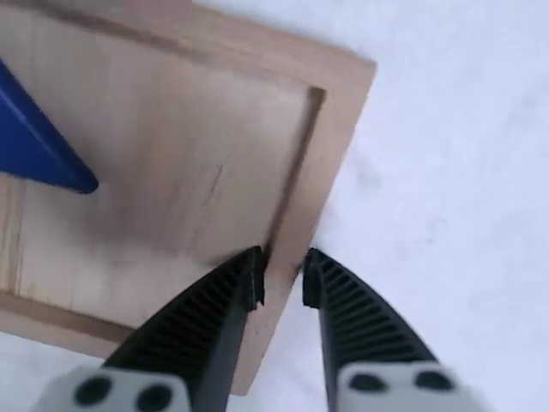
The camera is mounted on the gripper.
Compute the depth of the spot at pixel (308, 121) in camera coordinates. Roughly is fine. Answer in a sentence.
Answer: The distance between the camera and the spot at pixel (308, 121) comes out to 11 centimeters.
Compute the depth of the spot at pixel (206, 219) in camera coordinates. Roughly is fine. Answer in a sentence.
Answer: The distance between the camera and the spot at pixel (206, 219) comes out to 13 centimeters.
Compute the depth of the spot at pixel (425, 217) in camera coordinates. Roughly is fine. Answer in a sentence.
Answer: The distance between the camera and the spot at pixel (425, 217) comes out to 12 centimeters.
